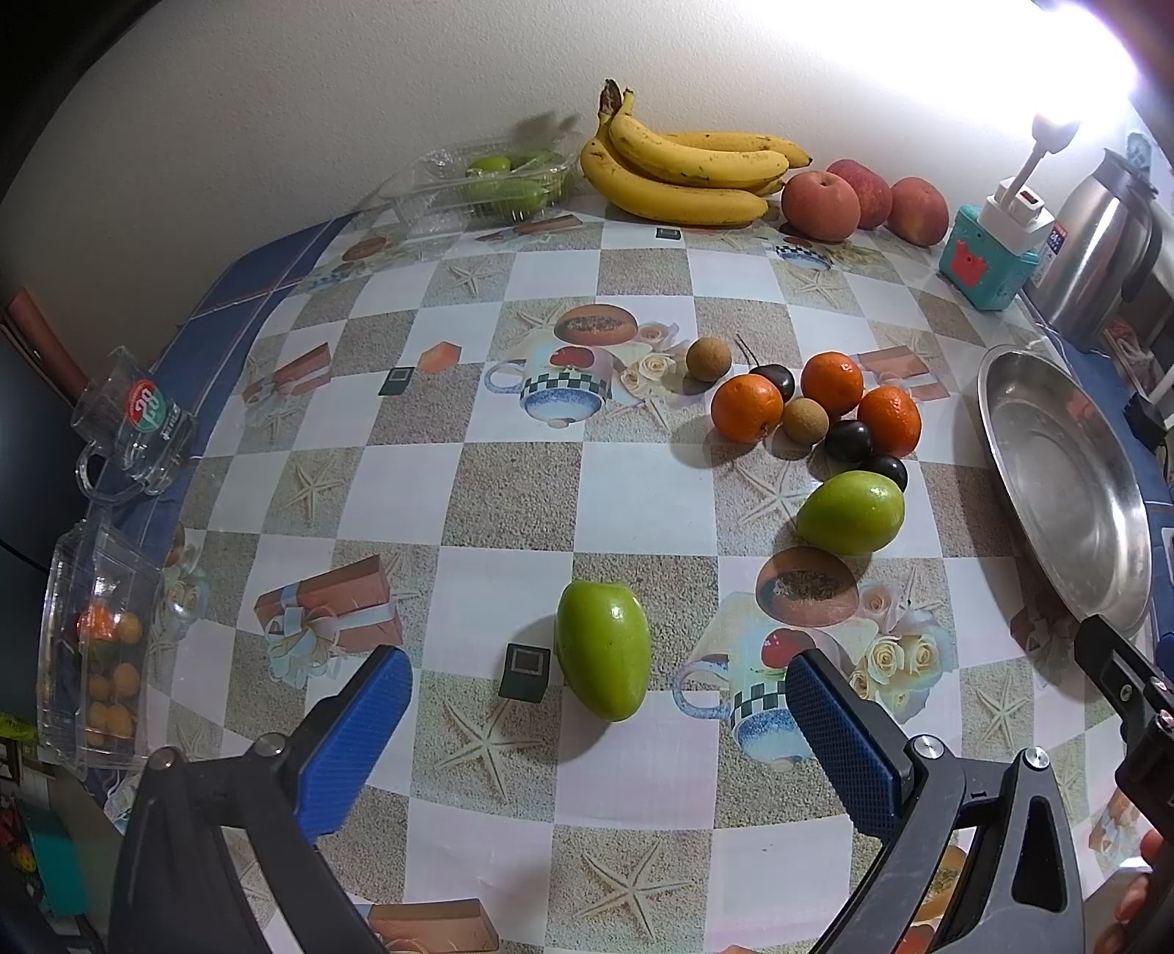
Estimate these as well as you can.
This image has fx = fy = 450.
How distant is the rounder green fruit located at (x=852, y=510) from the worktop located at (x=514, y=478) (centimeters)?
16.5
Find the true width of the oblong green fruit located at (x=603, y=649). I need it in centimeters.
3.6
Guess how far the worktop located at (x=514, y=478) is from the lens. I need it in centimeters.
23.0
